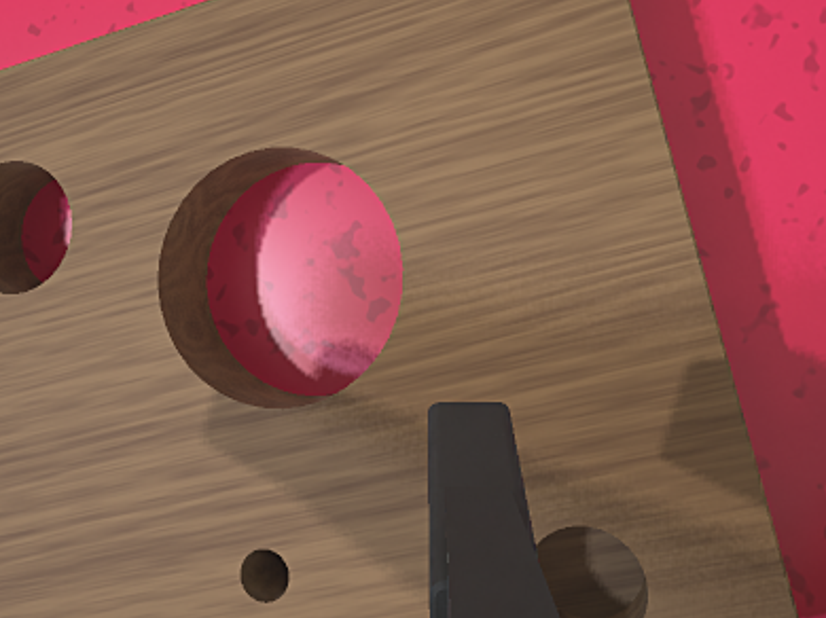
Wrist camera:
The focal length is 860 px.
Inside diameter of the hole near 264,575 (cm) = 1.0
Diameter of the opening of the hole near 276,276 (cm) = 5.1
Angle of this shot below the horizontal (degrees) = 76
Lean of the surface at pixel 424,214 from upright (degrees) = 90
